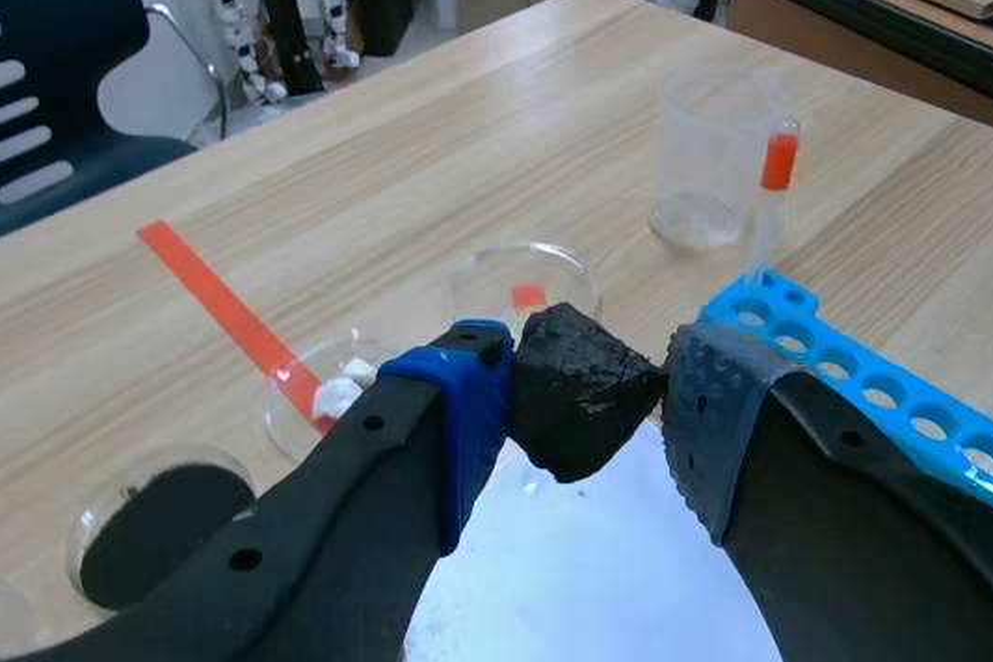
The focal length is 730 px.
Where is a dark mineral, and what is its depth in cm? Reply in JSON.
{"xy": [584, 389], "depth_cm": 13.7}
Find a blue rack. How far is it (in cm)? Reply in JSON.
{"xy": [953, 441], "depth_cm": 29.3}
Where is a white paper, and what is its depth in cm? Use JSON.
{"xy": [588, 642], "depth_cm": 31.5}
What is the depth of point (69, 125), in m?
1.063
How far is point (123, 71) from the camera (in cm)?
168.4
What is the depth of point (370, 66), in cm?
220.8
